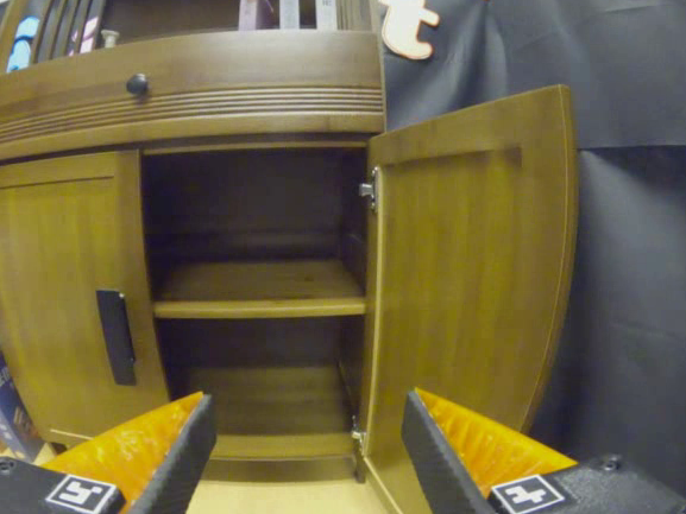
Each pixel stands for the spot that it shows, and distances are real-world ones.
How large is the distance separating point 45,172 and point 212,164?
1.306 ft

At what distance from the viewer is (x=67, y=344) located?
1.339 feet

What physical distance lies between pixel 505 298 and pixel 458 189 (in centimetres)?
9.8

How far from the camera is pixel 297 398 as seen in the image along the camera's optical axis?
0.694 metres

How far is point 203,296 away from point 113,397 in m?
0.225

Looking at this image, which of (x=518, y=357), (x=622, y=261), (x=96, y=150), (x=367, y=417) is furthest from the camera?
(x=622, y=261)

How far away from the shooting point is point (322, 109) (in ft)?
1.315

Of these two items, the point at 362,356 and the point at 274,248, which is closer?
the point at 362,356

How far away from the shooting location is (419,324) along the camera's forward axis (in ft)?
1.141

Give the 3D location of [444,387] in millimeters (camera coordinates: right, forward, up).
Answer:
(88, 299, -126)

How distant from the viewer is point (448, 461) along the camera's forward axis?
0.315 ft

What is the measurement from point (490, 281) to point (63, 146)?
1.570 feet

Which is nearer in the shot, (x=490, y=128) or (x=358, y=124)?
(x=490, y=128)

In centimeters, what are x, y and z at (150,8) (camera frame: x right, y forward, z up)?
(-44.6, 63.8, 68.5)

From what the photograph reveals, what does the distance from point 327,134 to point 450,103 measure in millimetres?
792

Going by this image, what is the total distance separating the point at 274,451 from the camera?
1.717 feet

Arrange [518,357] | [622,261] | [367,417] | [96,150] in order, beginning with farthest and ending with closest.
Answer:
[622,261] > [367,417] > [96,150] > [518,357]

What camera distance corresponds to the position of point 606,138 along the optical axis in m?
0.674

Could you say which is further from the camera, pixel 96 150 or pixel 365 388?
pixel 365 388

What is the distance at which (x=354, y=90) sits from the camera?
40.3 cm

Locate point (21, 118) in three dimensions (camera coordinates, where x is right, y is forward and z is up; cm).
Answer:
(-41.1, 32.7, 20.7)

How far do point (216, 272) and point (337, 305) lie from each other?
0.249m

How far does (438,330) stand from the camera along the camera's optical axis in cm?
31.1
